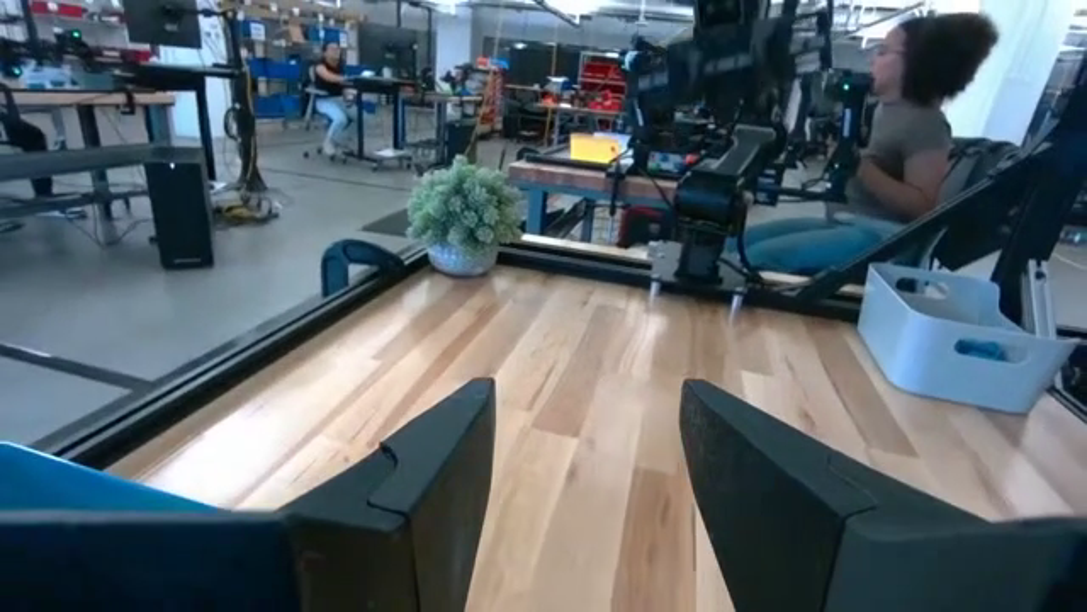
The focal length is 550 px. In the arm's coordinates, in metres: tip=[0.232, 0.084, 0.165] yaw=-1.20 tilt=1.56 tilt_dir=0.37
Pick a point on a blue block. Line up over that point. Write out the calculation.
Blue block: pixel (46, 483)
Going straight down, the gripper lands: below the image
Offset right in the image ≈ -0.231 m
Offset up in the image ≈ 0.109 m
Image right, in the arm's axes = (cos(yaw), sin(yaw)) = (cos(-1.20), sin(-1.20)) = (0.362, -0.932)
Image up, in the arm's axes = (-sin(yaw), cos(yaw)) = (0.932, 0.362)
Move = offset right · image right + offset up · image up = -0.231 · (0.362, -0.932) + 0.109 · (0.932, 0.362) = (0.018, 0.255) m
Goal = tip + move = (0.232, 0.084) + (0.018, 0.255) = (0.250, 0.339) m
Length of the move = √(0.018² + 0.255²) = 0.256 m
Already lined up (within 0.02 m)? 0.256 ≥ 0.02, so no
